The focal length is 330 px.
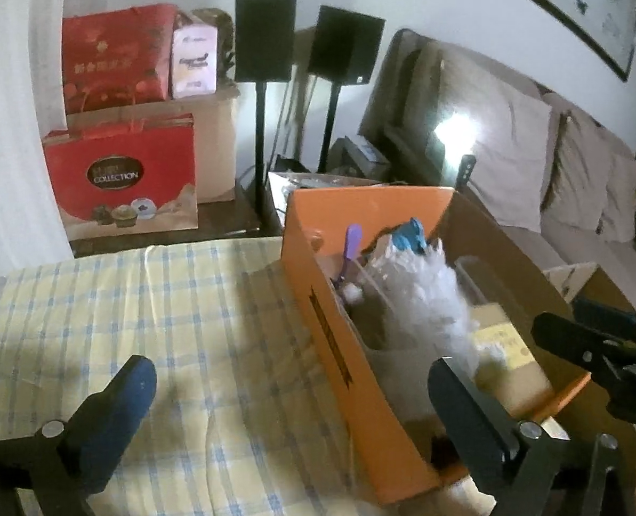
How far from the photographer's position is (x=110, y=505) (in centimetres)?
15.2

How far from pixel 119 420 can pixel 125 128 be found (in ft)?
1.897

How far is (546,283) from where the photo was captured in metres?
0.302

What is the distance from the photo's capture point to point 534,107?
905mm

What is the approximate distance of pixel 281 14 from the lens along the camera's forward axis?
56.0 cm

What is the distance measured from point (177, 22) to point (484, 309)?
0.694m

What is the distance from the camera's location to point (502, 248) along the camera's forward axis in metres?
0.357

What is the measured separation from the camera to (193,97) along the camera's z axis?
0.582 m

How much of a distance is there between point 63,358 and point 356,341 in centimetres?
26.4

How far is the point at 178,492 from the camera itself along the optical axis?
177 mm

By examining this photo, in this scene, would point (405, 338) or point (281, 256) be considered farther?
point (281, 256)

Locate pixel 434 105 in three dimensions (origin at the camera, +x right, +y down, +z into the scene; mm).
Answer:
(353, -453, 870)

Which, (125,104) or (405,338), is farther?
(125,104)

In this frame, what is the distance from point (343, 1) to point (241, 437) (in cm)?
110.0

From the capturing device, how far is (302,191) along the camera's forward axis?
32.8 centimetres

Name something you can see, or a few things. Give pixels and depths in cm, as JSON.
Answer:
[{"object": "yellow checked cloth", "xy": [166, 349], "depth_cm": 26.6}, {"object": "open orange cardboard box", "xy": [337, 349], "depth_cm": 24.3}]

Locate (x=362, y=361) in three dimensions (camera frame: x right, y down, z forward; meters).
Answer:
(0.028, 0.065, 0.200)

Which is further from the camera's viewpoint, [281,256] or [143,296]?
[281,256]
